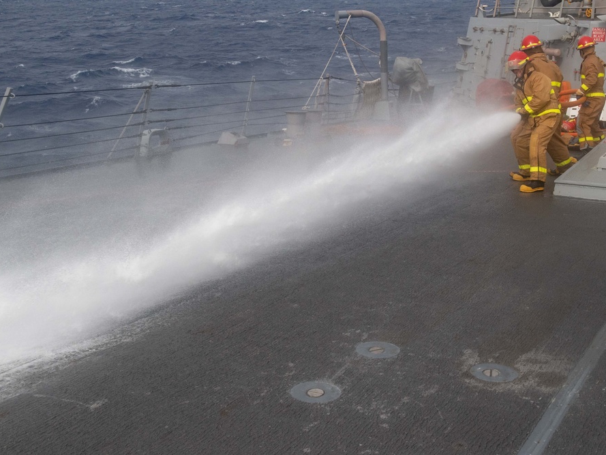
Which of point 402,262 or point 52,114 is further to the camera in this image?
point 52,114

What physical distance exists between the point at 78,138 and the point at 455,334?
79.1 ft

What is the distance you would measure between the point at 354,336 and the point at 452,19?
7787 centimetres

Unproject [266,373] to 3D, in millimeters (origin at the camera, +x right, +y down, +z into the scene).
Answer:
(-212, 838, 3870)

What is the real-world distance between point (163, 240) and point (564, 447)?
4347 millimetres

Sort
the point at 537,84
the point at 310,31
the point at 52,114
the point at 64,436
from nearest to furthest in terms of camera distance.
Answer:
the point at 64,436 → the point at 537,84 → the point at 52,114 → the point at 310,31

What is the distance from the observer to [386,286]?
528 cm

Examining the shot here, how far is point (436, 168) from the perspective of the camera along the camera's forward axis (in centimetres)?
1035

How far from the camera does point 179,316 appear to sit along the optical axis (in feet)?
15.4

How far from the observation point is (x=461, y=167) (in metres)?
10.4

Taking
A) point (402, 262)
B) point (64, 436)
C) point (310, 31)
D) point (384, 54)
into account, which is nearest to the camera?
point (64, 436)

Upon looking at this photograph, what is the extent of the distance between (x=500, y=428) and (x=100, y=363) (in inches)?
89.6

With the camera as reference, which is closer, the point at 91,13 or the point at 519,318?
the point at 519,318

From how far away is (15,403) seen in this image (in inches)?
139

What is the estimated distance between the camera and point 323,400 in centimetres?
356

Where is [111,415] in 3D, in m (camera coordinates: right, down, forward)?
(-0.98, 0.96, 3.42)

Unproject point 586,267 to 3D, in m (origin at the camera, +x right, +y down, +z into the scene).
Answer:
(2.40, 0.33, 5.75)

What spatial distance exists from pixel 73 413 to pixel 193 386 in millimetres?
645

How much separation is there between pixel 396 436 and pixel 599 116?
1005 centimetres

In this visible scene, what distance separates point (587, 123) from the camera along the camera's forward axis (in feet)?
37.3

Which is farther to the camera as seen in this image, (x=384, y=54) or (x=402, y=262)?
(x=384, y=54)

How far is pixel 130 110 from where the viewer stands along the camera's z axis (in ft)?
102

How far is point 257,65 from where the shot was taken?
149 feet
